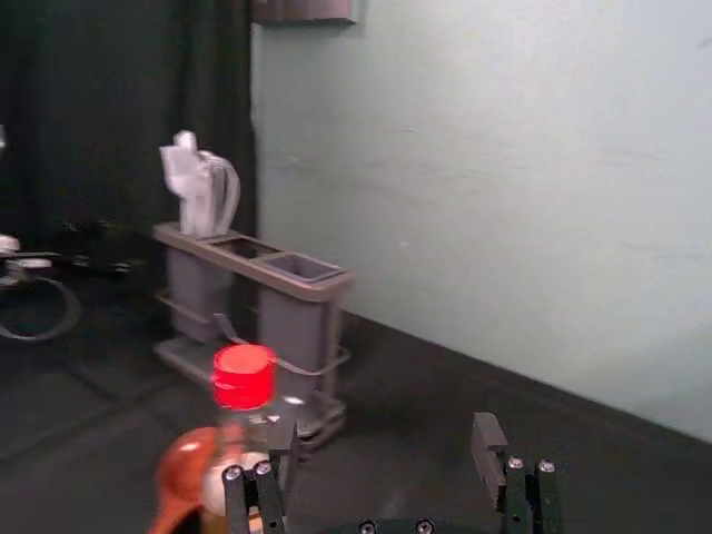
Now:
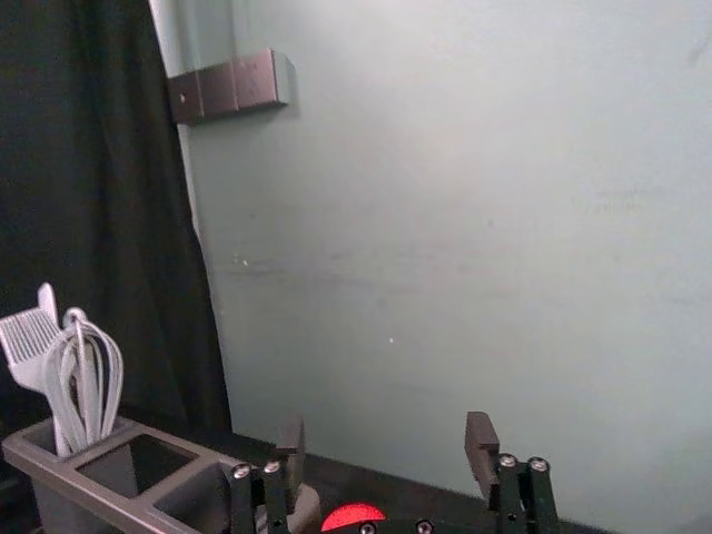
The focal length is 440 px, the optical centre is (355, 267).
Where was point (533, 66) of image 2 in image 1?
[572, 28]
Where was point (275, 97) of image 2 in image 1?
[346, 15]
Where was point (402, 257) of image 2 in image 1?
[427, 175]
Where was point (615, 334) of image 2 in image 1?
[583, 266]
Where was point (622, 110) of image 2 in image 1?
[634, 81]
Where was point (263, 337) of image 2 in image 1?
[296, 226]
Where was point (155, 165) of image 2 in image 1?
[229, 57]
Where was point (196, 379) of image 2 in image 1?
hidden
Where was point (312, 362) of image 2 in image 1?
[334, 252]
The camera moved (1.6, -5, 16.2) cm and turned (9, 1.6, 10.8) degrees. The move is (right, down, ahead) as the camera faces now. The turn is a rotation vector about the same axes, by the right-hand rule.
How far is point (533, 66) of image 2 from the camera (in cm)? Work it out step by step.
Same point in image 1: (572, 28)
Lens distortion: small
Without the rotation = (572, 28) rotated by (-9, -1.6, -10.8) degrees = (504, 82)
Parallax in x = 504 - 533 = -29 px
Pixels from centre = 504 - 355 = 149 px
Depth = (focal length × move right - pixels from centre × move ahead) / parallax = (440 × 1.6 - 149 × 16.2) / (-29) = (704 - 2413.8) / (-29) = -1709.8 / (-29) = 59.0 cm
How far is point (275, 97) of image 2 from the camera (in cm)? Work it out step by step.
Same point in image 1: (346, 15)
Lens distortion: small
Without the rotation = (346, 15) rotated by (-9, -1.6, -10.8) degrees = (297, 106)
Parallax in x = 297 - 275 = 22 px
Pixels from centre = 297 - 355 = -58 px
Depth = (focal length × move right - pixels from centre × move ahead) / parallax = (440 × 1.6 - (-58) × 16.2) / 22 = (704 - (-939.6)) / 22 = 1643.6 / 22 = 74.7 cm
